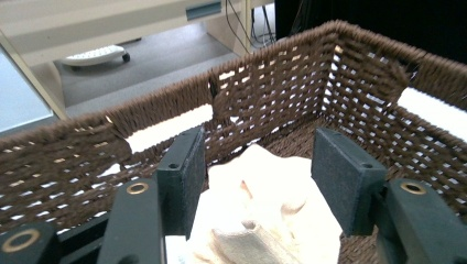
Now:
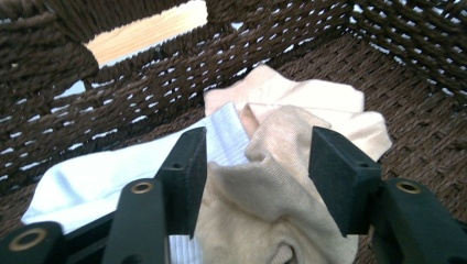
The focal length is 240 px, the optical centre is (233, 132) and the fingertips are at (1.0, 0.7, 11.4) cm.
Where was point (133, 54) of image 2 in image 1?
[157, 143]
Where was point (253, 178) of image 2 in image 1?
[247, 241]
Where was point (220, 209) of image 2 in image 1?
out of view
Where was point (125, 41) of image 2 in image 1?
[153, 134]
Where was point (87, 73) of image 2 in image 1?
[124, 158]
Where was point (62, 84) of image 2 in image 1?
[105, 166]
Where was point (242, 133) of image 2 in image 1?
[239, 203]
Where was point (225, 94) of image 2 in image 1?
[225, 168]
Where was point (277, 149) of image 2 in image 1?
[265, 217]
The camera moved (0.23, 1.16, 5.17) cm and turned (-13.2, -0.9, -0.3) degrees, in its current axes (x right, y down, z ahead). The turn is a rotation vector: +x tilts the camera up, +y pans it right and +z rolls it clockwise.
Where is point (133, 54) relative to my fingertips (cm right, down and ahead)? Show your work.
Same point in image 1: (157, 143)
Lens distortion: small
With the camera's turn undone = (157, 143) rotated by (13.2, 0.9, 0.3) degrees = (160, 87)
Shift in y = 87 - 54 = 33 px
Pixels from centre = 87 - 132 = -45 px
Depth = (focal length × move down - pixels from centre × move ahead) / shift = (240 × 1.16 - (-45) × 5.17) / 33 = (278.4 - (-232.65)) / 33 = 511.05 / 33 = 15.5 cm
Right of the camera = (x - centre x) × depth / focal length = (133 - 233) × 15.5 / 240 = -6.5 cm
Down from the camera = (y - centre y) × depth / focal length = (54 - 132) × 15.5 / 240 = -5.0 cm
From the fingertips = (right, down, depth) - fingertips = (-6.5, -5.0, 15.5) - (1.0, 0.7, 11.4) = (-7.5, -5.7, 4.1) cm
Would the fingertips close on that exact spot? no
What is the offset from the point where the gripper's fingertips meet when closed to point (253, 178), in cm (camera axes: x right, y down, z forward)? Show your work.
Same point in image 1: (247, 241)
Lens distortion: small
With the camera's turn undone = (247, 241) rotated by (13.2, 0.9, 0.3) degrees = (249, 180)
Shift in x = 249 - 253 = -4 px, too small to triangulate
Estimated depth ≈ 10.6 cm
Right of the camera = (x - centre x) × depth / focal length = (253 - 233) × 10.6 / 240 = 0.9 cm
Down from the camera = (y - centre y) × depth / focal length = (178 - 132) × 10.6 / 240 = 2.0 cm
From the fingertips = (right, down, depth) - fingertips = (0.9, 2.0, 10.6) - (1.0, 0.7, 11.4) = (-0.1, 1.3, -0.8) cm
Would the fingertips close on that exact spot? maybe
